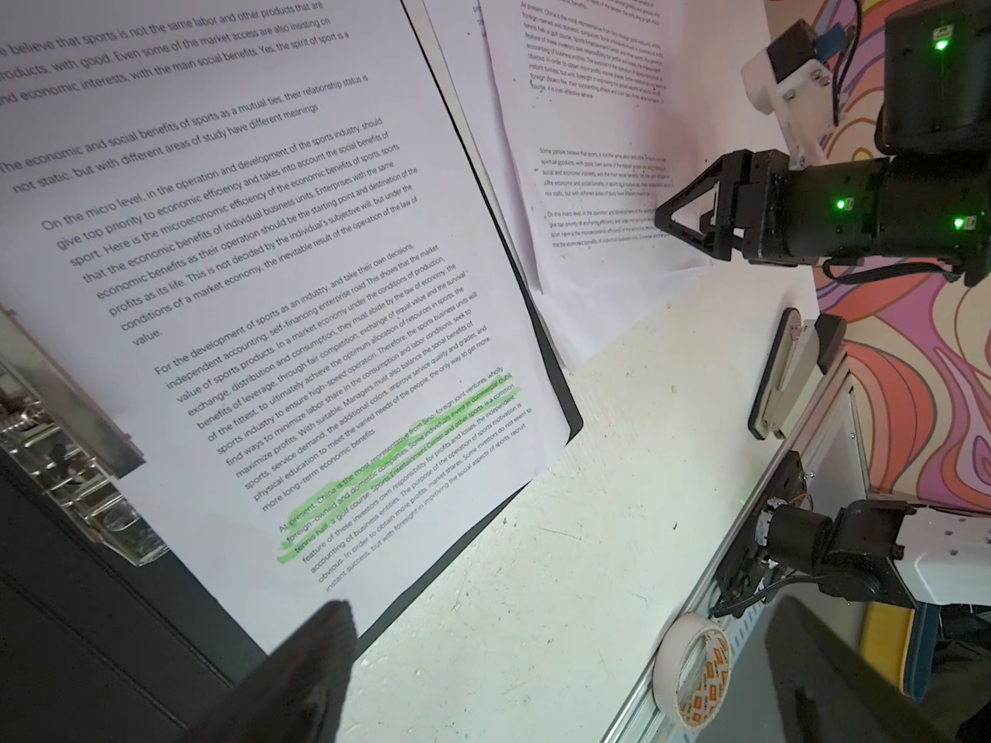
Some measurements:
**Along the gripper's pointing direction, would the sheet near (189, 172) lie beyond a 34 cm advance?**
No.

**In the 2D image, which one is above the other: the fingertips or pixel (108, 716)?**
In the 2D image, the fingertips are above pixel (108, 716).

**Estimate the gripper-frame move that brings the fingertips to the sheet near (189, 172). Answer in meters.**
Move 0.149 m to the left, 0.074 m up and 0.143 m forward.

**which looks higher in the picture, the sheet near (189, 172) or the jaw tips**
In the picture, the sheet near (189, 172) appears higher than the jaw tips.

